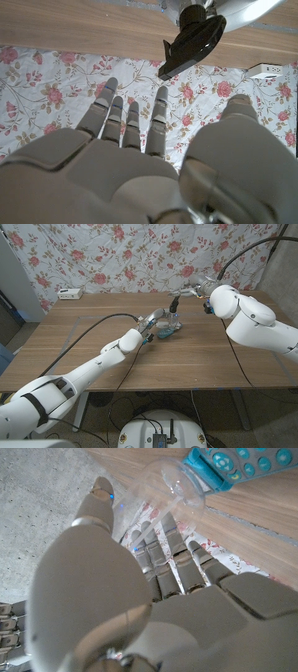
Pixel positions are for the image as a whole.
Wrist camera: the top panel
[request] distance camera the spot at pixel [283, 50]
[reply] 59.9 cm.
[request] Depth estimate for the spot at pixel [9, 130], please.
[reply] 50.1 cm.
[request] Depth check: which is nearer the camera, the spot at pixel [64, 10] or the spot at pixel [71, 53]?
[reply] The spot at pixel [64, 10].
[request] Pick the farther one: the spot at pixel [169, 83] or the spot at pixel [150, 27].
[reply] The spot at pixel [169, 83].
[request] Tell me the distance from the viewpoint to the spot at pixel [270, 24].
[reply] 44.9 cm.
